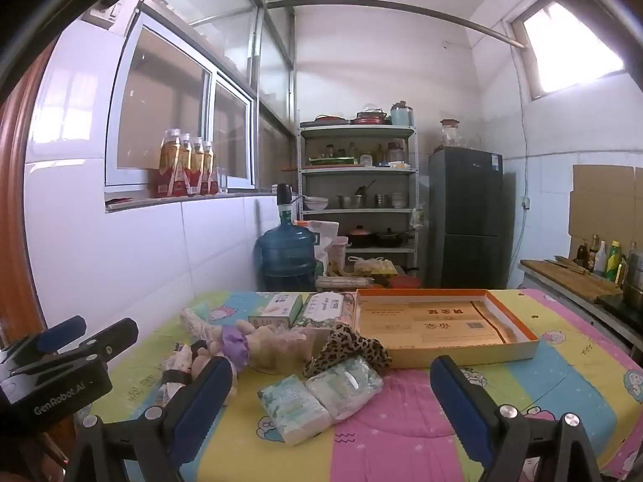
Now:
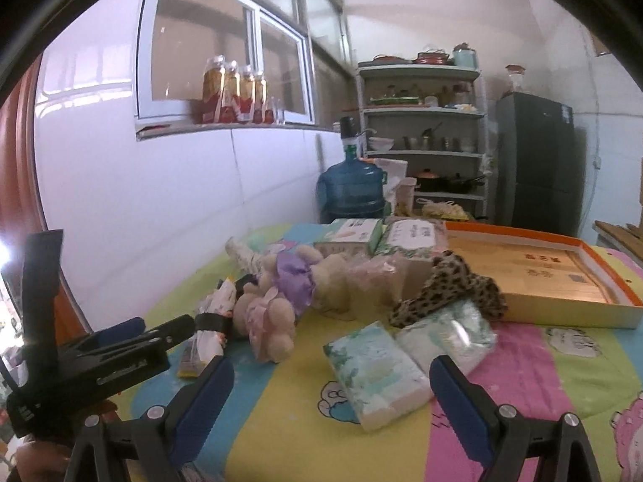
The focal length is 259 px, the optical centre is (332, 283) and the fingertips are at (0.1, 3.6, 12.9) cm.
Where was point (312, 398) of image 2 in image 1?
[252, 427]
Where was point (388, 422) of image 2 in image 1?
[303, 439]
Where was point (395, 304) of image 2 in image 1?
[307, 361]
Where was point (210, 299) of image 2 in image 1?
[173, 359]
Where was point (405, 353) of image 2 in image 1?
[311, 394]
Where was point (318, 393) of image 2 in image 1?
[256, 424]
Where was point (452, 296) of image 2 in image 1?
[344, 355]
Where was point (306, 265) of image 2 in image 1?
[243, 335]
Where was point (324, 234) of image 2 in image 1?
[256, 308]
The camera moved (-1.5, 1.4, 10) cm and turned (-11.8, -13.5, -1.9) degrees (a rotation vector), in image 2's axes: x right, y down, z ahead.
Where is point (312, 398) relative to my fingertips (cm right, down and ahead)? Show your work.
Match in image 1: (252, 427)
Lens distortion: too large to triangulate
Depth by eye ≈ 18.5 cm
Right of the camera ≈ -1.5 cm
Down from the camera ≈ 8.9 cm
From the fingertips = (right, down, depth) − fingertips = (-1.5, 8.9, 18.5) − (0.1, 3.6, 12.9) = (-1.6, 5.3, 5.6) cm
Between the fingers? no
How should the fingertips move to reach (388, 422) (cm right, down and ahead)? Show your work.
Match in image 1: (303, 439)
Lens distortion: too large to triangulate
Depth by eye ≈ 15.6 cm
Right of the camera ≈ 3.8 cm
Down from the camera ≈ 9.6 cm
From the fingertips = (right, down, depth) − fingertips = (3.8, 9.6, 15.6) − (0.1, 3.6, 12.9) = (3.7, 6.0, 2.7) cm
Between the fingers? no
